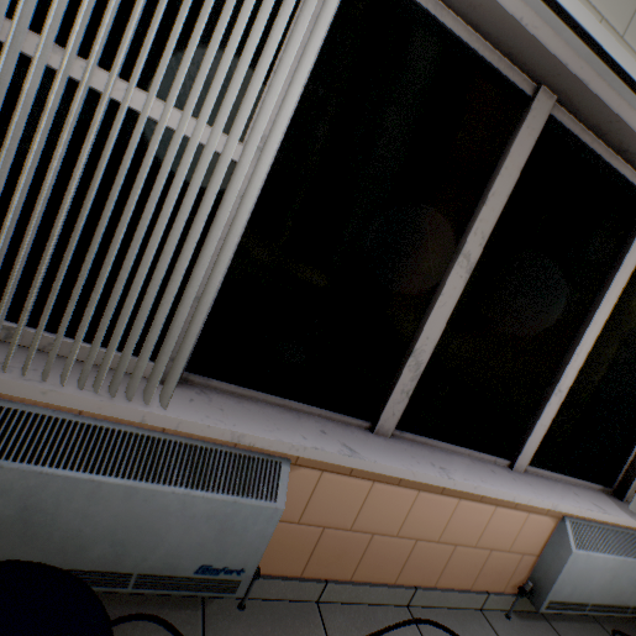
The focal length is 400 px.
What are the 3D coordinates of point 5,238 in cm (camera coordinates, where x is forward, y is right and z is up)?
(104, -78, 20)

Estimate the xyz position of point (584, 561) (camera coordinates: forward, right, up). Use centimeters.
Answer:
(207, 143, -129)

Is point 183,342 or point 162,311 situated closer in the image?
point 162,311

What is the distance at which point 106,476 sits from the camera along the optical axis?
122 centimetres

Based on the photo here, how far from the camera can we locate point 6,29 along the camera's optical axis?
104cm

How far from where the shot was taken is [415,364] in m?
1.74

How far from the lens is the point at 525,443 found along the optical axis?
6.86 ft

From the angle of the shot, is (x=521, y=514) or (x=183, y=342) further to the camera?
(x=521, y=514)

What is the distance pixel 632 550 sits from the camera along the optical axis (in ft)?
7.41

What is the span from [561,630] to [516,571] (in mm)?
489

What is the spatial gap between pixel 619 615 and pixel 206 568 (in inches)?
101

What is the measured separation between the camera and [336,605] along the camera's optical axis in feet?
5.87

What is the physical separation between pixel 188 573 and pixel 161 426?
543mm

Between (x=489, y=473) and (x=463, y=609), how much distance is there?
776 mm

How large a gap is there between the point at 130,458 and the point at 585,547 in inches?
90.8

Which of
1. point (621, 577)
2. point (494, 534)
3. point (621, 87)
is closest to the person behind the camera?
point (621, 87)

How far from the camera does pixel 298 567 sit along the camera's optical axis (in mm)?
1707

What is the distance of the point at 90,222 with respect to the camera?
4.08 feet

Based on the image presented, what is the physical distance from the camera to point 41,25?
111 cm

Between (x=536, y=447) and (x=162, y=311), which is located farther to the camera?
(x=536, y=447)

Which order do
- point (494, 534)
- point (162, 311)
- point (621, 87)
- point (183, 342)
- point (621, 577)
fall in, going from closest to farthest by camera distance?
point (162, 311)
point (183, 342)
point (621, 87)
point (494, 534)
point (621, 577)

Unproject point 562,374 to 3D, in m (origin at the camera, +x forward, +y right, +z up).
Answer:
(2.02, 1.30, -0.30)

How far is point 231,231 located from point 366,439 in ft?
3.46
